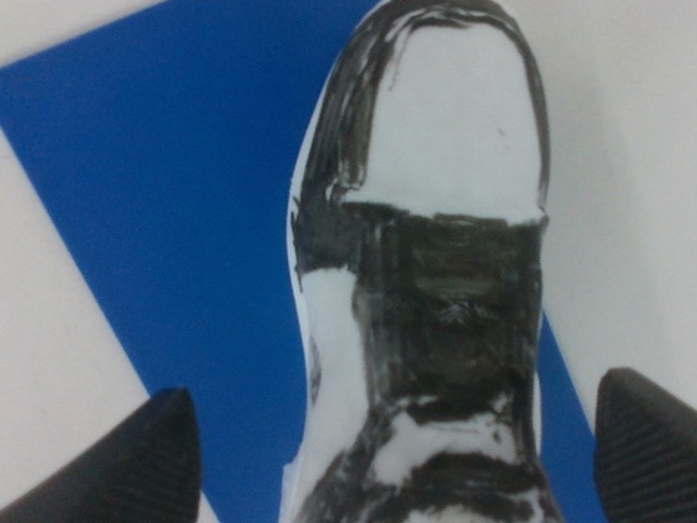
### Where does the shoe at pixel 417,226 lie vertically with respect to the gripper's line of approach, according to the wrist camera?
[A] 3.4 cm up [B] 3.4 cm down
A

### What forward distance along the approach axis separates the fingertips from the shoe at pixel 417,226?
0.7 cm

